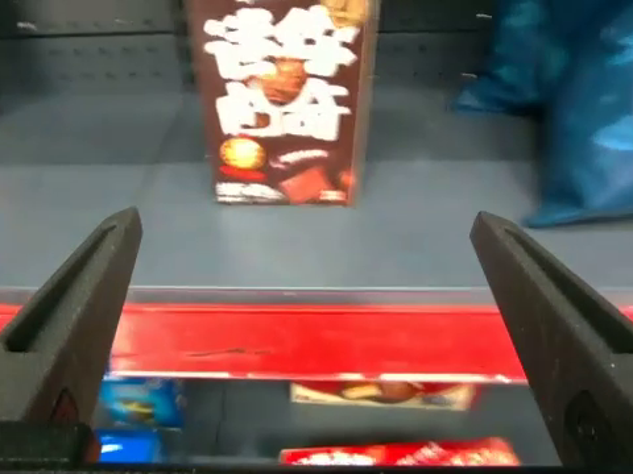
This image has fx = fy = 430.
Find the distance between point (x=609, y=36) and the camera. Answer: 0.275m
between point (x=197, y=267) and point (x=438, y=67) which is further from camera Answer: point (x=438, y=67)
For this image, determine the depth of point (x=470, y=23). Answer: 0.452m
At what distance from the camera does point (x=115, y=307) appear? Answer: 0.099m
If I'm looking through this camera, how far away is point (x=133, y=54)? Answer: 0.435m
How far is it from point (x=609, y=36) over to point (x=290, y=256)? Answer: 0.234m
